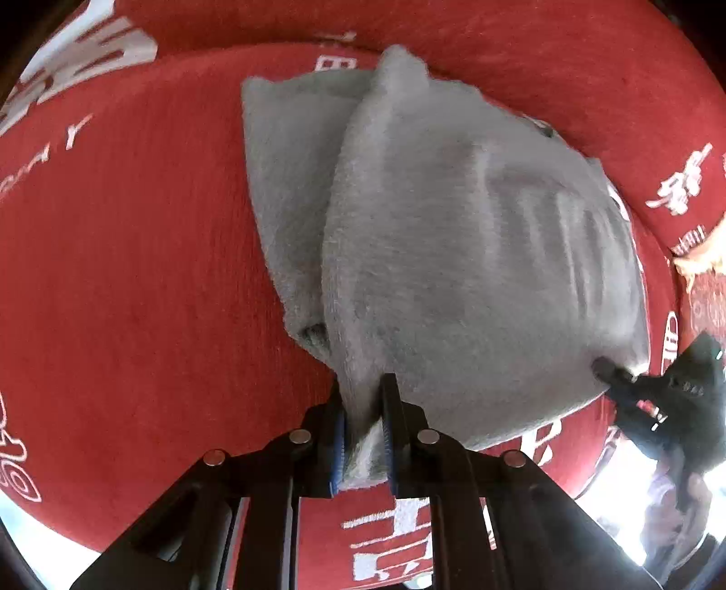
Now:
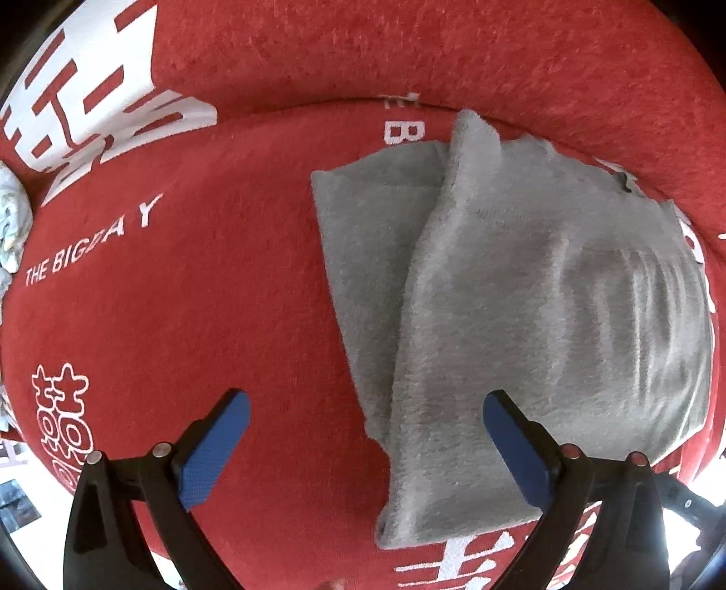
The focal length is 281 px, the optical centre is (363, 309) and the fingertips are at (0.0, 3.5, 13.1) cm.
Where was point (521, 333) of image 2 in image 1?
[452, 214]
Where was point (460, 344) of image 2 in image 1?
[390, 217]
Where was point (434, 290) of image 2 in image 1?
[363, 165]
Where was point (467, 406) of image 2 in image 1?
[403, 280]
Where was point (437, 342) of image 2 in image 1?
[367, 210]
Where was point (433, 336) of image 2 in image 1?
[363, 204]
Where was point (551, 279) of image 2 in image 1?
[476, 175]
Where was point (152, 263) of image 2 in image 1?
[70, 179]
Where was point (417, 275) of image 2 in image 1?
[344, 149]
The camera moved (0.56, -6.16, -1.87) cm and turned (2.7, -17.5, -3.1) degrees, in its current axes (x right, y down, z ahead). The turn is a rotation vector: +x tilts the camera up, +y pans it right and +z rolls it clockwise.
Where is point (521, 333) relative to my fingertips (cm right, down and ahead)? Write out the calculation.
In image 1: (452, 214)
Lens distortion: too large to triangulate
Depth ≈ 15.8 cm
Right of the camera ≈ 10.1 cm
Down from the camera ≈ 1.6 cm
From the fingertips = (right, down, depth) - fingertips = (10.1, 1.6, 15.8) - (0.0, 3.5, 13.1) = (10.1, -1.9, 2.7) cm
Between the fingers? no
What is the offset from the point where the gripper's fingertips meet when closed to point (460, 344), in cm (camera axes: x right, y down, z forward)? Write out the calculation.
In image 1: (390, 217)
Lens distortion: small
Corrected for the turn = (390, 217) rotated by (-2.7, 17.5, 3.1) degrees = (486, 229)
Parallax in y = 229 - 344 = -115 px
Pixels from centre = 229 - 309 = -80 px
Depth = (focal length * move down - pixels from centre * move ahead) / parallax = (281 * (-6.16) - (-80) * (-1.87)) / (-115) = (-1730.96 - 149.6) / (-115) = -1880.56 / (-115) = 16.4 cm
Right of the camera ≈ 5.9 cm
Down from the camera ≈ 2.2 cm
From the fingertips = (right, down, depth) - fingertips = (5.9, 2.2, 16.4) - (0.0, 3.5, 13.1) = (5.9, -1.3, 3.3) cm
Between the fingers? no
